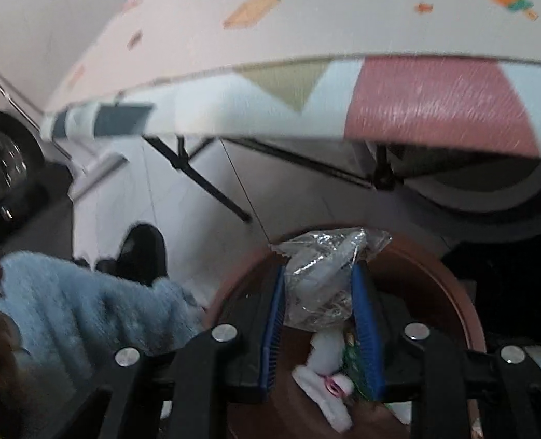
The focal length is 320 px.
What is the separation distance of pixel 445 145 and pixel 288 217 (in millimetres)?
615

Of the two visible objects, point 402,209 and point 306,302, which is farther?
point 402,209

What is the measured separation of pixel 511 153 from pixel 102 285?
42.7 centimetres

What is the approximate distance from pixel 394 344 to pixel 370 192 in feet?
2.016

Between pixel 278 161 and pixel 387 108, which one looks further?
pixel 278 161

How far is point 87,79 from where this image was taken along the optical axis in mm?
361

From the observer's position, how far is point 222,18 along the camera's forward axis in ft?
0.768

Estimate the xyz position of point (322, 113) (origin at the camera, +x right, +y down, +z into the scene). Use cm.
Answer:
(2.4, -5.0, 14.3)

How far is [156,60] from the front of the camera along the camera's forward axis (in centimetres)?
25.7

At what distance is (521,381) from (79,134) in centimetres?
40.3

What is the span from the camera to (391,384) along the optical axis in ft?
0.205

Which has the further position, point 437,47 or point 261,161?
point 261,161

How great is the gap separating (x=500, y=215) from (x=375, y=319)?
0.374 m

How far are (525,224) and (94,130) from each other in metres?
0.530

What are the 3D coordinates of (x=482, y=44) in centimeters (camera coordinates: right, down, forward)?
(9.7, -8.2, 10.9)

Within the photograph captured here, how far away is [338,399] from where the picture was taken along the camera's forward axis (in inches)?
14.83

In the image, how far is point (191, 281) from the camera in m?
0.785

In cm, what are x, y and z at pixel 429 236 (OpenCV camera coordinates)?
(30.1, 3.6, 55.6)

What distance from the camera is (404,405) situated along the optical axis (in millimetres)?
330

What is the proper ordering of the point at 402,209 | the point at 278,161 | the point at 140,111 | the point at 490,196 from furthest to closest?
the point at 278,161
the point at 402,209
the point at 490,196
the point at 140,111

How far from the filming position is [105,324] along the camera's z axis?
1.082 feet

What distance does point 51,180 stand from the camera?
125mm

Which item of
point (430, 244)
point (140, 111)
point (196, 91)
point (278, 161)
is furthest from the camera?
point (278, 161)
